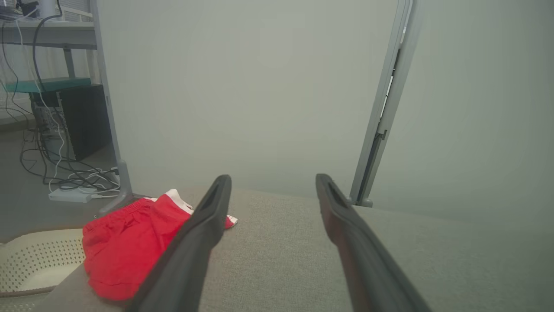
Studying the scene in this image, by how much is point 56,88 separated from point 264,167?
4.652 feet

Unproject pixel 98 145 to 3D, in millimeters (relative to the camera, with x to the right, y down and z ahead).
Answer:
(-1410, -160, 1644)

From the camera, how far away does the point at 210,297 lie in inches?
10.28

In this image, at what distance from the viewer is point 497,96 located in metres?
0.595

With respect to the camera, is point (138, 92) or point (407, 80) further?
point (138, 92)

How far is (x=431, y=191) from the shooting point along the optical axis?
2.431 feet

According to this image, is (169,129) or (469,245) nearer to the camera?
(469,245)

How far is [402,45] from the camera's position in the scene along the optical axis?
1.989ft

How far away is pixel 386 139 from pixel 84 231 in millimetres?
803

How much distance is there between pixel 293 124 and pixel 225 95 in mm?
256

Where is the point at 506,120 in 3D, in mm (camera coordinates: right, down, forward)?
(700, -138, 612)

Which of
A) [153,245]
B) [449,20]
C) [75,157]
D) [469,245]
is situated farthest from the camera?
[75,157]

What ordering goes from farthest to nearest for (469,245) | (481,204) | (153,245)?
(481,204), (469,245), (153,245)

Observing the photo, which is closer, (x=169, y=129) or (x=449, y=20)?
(x=449, y=20)

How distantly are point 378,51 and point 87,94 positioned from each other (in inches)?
73.87

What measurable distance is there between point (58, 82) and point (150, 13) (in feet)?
3.351

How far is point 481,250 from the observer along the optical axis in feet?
1.244

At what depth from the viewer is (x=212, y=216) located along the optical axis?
0.252 feet

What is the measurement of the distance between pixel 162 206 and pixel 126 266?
0.360ft

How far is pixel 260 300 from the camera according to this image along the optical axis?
0.262 metres

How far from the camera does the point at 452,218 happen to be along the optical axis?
29.95 inches

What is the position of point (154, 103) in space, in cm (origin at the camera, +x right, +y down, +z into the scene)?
(-46.6, -23.7, 80.1)

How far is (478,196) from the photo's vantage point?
2.335 feet
